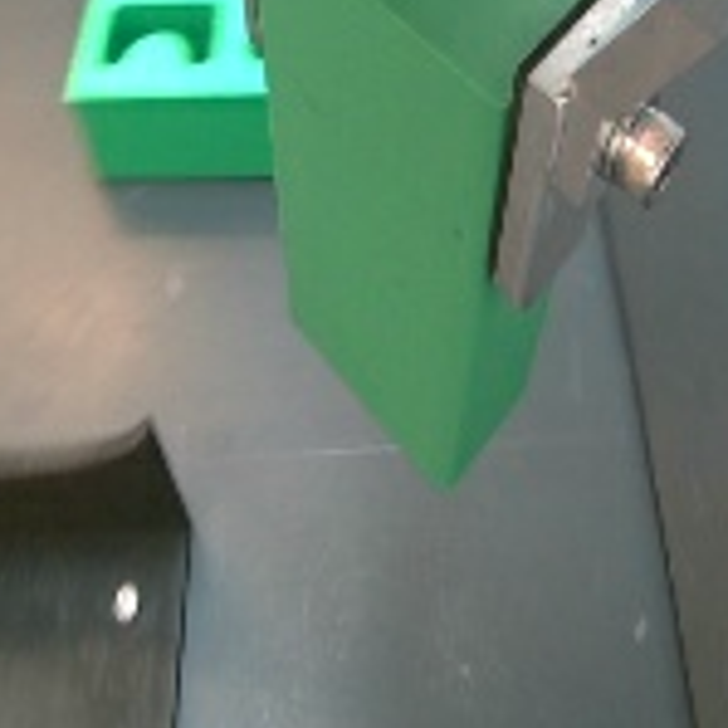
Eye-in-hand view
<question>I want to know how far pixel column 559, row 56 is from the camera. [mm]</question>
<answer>~104 mm</answer>
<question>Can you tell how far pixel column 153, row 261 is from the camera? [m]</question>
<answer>~0.409 m</answer>
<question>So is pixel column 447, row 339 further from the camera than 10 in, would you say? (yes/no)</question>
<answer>no</answer>
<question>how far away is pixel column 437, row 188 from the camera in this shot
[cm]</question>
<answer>~12.7 cm</answer>
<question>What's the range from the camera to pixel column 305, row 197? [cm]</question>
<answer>~16.4 cm</answer>
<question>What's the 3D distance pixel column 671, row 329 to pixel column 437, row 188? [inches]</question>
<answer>~10.3 in</answer>
